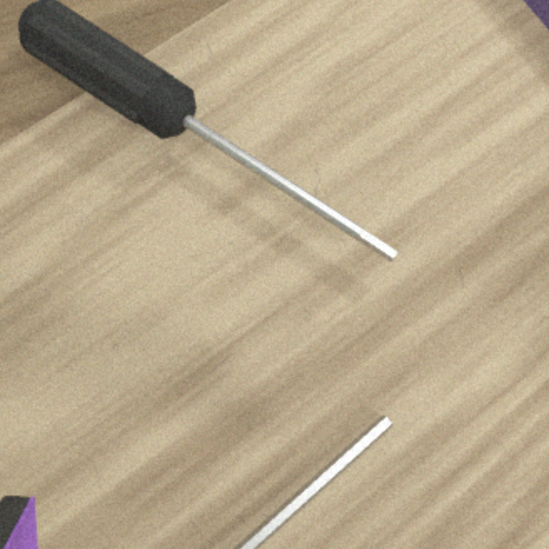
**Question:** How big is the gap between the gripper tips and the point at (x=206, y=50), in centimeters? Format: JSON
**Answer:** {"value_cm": 13.2}

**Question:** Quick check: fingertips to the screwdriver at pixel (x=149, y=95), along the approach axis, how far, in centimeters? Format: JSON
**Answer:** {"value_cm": 6.8}

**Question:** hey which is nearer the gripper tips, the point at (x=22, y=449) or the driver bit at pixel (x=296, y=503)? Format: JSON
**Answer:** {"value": "driver bit at pixel (x=296, y=503)"}

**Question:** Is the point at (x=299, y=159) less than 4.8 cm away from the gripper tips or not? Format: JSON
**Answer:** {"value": false}

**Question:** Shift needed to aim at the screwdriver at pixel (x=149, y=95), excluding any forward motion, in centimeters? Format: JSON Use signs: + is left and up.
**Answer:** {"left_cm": 3.4, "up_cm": 8.0}

